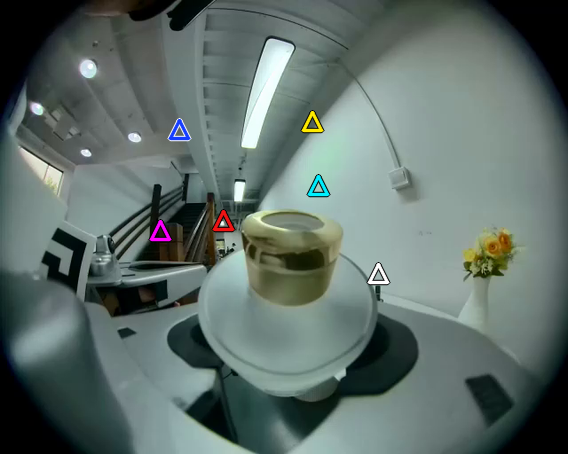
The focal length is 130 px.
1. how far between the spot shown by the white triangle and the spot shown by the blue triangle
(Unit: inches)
approx. 159.7in
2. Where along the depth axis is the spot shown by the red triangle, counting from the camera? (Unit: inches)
approx. 157.9in
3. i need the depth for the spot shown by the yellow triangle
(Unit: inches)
approx. 44.6in
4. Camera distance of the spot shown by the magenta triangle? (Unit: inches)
approx. 32.7in
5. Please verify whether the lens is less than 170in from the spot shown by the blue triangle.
yes
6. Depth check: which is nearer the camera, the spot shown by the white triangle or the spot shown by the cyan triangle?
the spot shown by the white triangle
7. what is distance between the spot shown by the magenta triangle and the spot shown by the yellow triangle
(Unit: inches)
approx. 66.1in
